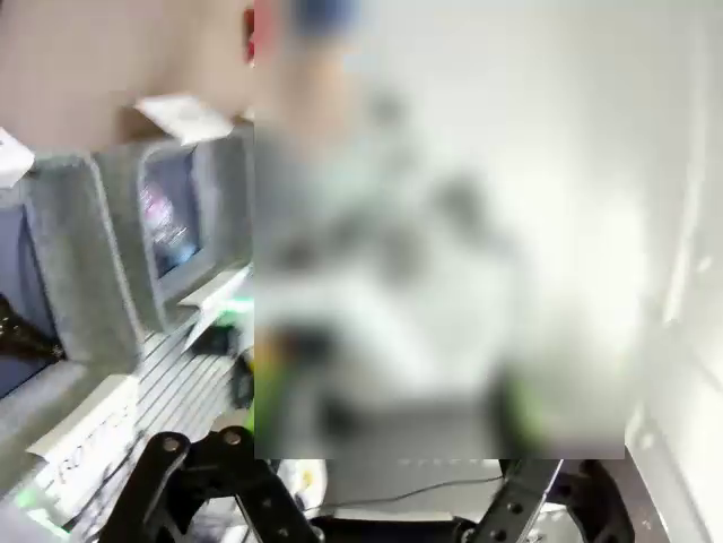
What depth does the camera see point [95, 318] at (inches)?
12.8 inches
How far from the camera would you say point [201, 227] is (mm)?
604 millimetres
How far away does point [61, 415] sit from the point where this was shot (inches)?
10.8 inches
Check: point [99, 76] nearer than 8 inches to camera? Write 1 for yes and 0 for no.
0
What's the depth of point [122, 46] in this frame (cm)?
41.1 centimetres
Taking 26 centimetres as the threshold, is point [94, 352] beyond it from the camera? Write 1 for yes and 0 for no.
1
